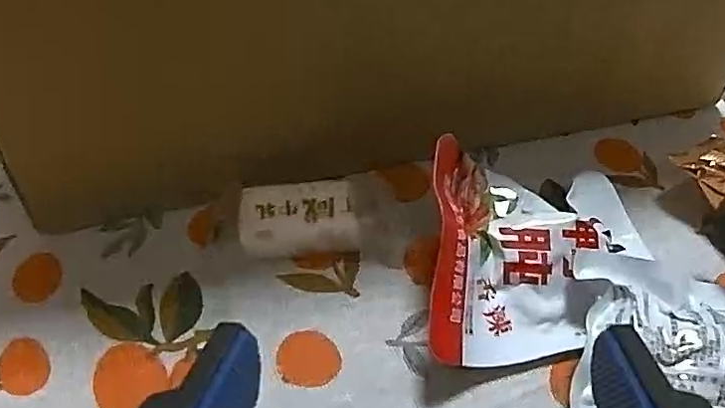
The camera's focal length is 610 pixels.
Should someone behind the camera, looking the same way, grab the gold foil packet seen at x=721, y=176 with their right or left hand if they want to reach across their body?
left
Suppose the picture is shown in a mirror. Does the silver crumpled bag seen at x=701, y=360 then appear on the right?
no
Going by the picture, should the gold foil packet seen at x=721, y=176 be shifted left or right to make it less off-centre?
left
